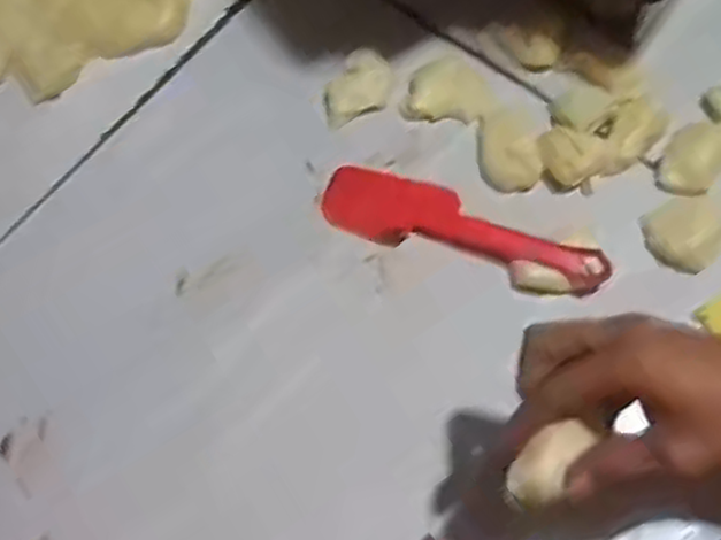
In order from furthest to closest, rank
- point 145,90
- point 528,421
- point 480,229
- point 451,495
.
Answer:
point 145,90 > point 480,229 > point 451,495 > point 528,421

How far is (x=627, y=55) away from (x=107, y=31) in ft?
1.30

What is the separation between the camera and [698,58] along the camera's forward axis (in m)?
0.71

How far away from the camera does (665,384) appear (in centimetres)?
36.0

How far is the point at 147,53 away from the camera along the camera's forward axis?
633 millimetres

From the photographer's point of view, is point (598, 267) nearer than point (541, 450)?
No

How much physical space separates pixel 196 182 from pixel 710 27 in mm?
516

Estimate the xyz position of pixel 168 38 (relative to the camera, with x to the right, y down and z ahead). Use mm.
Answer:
(-149, -180, 641)

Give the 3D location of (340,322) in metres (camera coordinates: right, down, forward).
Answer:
(-0.021, 0.057, 0.907)

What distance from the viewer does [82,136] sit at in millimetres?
614

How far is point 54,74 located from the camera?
2.039 feet

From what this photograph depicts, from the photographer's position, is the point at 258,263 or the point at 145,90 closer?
the point at 145,90

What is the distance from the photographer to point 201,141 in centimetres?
88.6

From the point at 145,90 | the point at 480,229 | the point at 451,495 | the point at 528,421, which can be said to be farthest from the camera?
the point at 145,90

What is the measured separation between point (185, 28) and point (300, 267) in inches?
12.95

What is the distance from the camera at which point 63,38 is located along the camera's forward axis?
0.64m

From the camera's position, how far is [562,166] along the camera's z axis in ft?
1.83

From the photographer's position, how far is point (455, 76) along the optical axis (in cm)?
61.7

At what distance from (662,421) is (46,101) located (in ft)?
1.58

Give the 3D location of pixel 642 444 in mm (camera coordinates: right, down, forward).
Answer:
(125, 78, 369)

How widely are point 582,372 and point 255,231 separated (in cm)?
56.1

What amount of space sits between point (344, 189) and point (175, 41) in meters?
0.19
